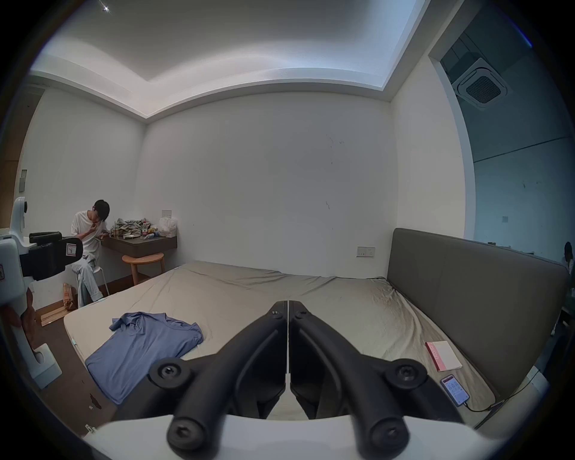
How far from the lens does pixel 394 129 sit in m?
1.30

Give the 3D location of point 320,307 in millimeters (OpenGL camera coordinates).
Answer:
(202, -475, -970)

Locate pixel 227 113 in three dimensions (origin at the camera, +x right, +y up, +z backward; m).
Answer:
(-0.660, 1.294, -1.519)

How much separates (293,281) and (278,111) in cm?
162.3

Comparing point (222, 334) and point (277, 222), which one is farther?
point (277, 222)

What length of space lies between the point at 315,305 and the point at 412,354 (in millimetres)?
642

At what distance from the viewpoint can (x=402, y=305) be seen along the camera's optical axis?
36.39 inches

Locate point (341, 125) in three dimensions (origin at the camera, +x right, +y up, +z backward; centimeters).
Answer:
(51.5, 99.8, -137.7)

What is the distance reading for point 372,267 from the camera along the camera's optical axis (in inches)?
57.29

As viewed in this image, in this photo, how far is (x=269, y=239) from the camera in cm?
155.6

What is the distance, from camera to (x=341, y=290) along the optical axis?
1221 mm

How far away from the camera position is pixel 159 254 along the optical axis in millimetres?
1365

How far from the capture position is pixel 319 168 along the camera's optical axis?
1.44 metres

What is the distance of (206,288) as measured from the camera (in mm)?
1086

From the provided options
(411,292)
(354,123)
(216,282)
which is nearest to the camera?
(411,292)

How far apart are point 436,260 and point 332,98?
5.550ft

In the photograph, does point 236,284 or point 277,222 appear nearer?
point 236,284

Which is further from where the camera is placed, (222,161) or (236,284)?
(222,161)

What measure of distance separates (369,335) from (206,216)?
1701 millimetres

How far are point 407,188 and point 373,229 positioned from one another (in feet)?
1.59

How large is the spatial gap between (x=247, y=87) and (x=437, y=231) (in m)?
2.12

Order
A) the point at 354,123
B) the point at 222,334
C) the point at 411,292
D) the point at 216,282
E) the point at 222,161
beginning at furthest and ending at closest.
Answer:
the point at 222,161
the point at 354,123
the point at 216,282
the point at 411,292
the point at 222,334

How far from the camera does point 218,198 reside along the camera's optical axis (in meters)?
1.59
